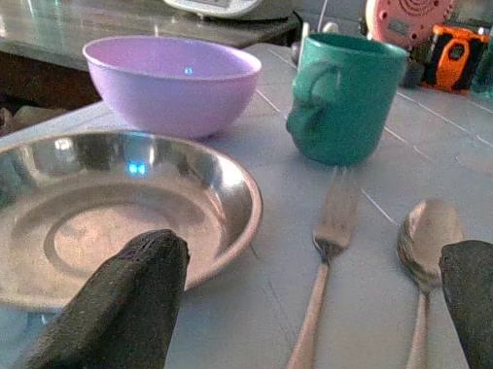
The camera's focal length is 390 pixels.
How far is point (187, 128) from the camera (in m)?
0.304
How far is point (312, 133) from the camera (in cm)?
30.0
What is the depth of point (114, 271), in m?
0.074
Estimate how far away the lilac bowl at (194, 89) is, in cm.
29.1
